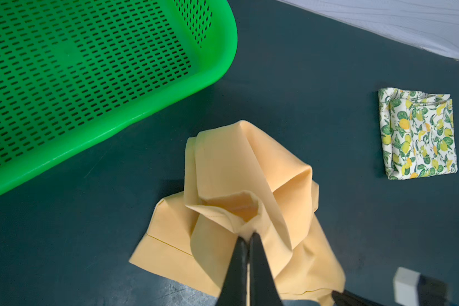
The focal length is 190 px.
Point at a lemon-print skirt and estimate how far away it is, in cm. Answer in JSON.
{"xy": [416, 113], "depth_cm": 40.5}
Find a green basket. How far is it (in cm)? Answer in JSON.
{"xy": [97, 52], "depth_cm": 25.4}
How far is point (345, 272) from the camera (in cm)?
35.5
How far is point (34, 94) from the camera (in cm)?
23.2
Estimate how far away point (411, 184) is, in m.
0.424
